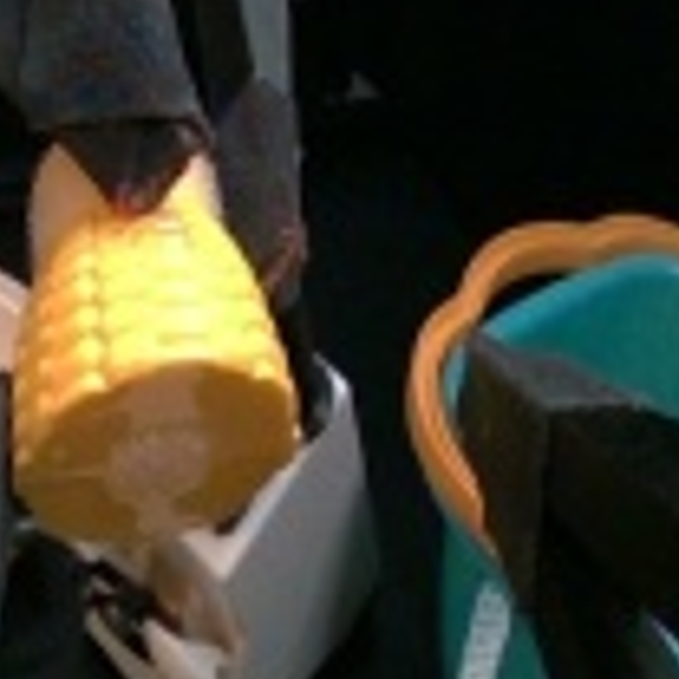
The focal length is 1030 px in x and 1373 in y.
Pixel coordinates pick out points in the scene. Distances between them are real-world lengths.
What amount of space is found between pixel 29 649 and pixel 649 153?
1.356 ft

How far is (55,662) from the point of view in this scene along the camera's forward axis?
408 mm

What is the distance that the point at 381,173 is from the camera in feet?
2.52

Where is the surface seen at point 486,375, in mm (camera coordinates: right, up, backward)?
(19, -3, -141)

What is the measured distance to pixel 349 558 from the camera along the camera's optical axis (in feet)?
1.44

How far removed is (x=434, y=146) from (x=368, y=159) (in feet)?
0.17

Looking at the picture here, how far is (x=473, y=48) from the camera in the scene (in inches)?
28.03

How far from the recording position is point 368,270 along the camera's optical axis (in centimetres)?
67.1

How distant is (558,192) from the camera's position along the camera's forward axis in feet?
2.22

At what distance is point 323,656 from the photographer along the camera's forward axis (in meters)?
0.43

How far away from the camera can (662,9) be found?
0.60 m

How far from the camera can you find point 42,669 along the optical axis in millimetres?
405

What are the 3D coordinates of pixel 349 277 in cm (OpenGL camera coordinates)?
(0.5, 3.0, -66.0)

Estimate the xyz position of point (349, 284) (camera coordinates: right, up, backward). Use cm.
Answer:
(0.5, 2.7, -65.7)
